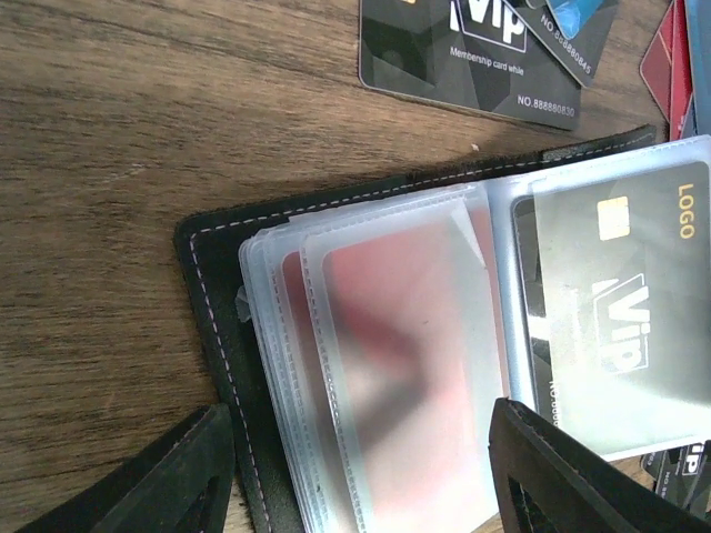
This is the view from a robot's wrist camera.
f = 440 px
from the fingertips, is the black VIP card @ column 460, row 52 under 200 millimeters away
Yes.
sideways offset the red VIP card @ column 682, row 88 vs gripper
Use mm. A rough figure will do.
131 right
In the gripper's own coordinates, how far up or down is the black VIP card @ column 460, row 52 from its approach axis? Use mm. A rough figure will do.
76 up
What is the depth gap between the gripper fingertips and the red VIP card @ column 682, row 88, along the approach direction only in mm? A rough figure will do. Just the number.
119
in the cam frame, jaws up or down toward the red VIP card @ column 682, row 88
up
